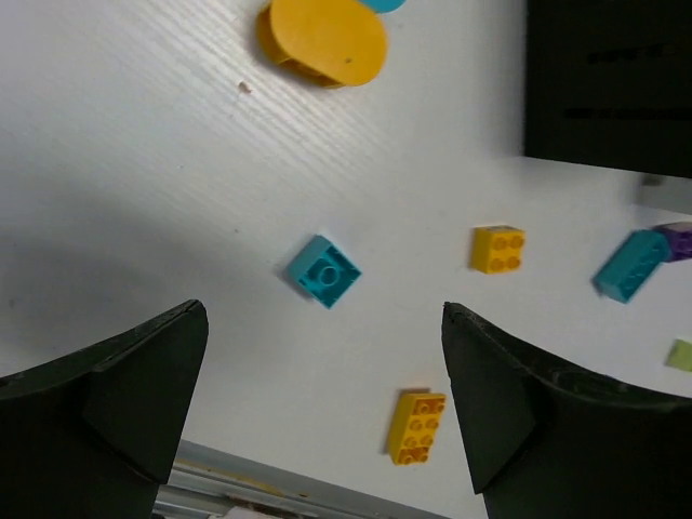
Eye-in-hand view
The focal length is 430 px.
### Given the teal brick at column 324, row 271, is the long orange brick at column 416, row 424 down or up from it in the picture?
down

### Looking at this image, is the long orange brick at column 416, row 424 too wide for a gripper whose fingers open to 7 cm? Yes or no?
no

